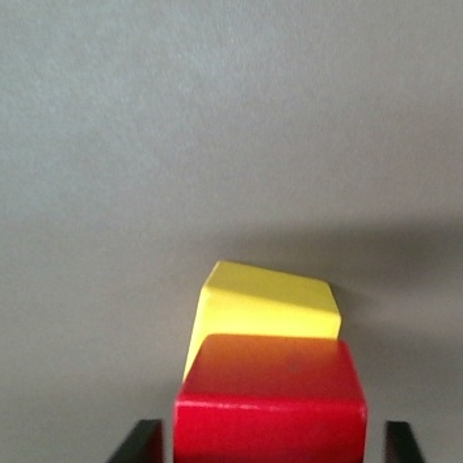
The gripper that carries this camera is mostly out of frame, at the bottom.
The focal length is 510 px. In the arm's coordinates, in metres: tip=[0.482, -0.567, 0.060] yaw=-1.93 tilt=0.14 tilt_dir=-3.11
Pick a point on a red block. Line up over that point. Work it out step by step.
Red block: pixel (270, 437)
Spot straight below the gripper: (273, 443)
Gap right in the picture: about 0.000 m
Gap up in the picture: about 0.022 m
Picture right, in the arm's axes = (cos(yaw), sin(yaw)) = (cos(-1.93), sin(-1.93)) = (-0.352, -0.936)
Picture up, in the arm's axes = (-sin(yaw), cos(yaw)) = (0.936, -0.352)
Move = gap right * picture right + gap up * picture up = 0.000 * (-0.352, -0.936) + 0.022 * (0.936, -0.352) = (0.021, -0.008) m
New position = tip + move = (0.482, -0.567) + (0.021, -0.008) = (0.503, -0.575) m
Length of the move = sqrt(0.021^2 + (-0.008)^2) = 0.022 m
Already lined up (within 0.02 m)? 0.022 >= 0.02, so no
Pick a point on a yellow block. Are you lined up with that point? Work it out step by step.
Yellow block: pixel (266, 307)
Spot straight below the gripper: (273, 443)
Gap right in the picture: about -0.001 m
Gap up in the picture: about 0.041 m
Picture right, in the arm's axes = (cos(yaw), sin(yaw)) = (cos(-1.93), sin(-1.93)) = (-0.352, -0.936)
Picture up, in the arm's axes = (-sin(yaw), cos(yaw)) = (0.936, -0.352)
Move = gap right * picture right + gap up * picture up = -0.001 * (-0.352, -0.936) + 0.041 * (0.936, -0.352) = (0.039, -0.013) m
New position = tip + move = (0.482, -0.567) + (0.039, -0.013) = (0.521, -0.580) m
Length of the move = sqrt(0.039^2 + (-0.013)^2) = 0.041 m
Lined up (within 0.02 m)? 0.041 >= 0.02, so no
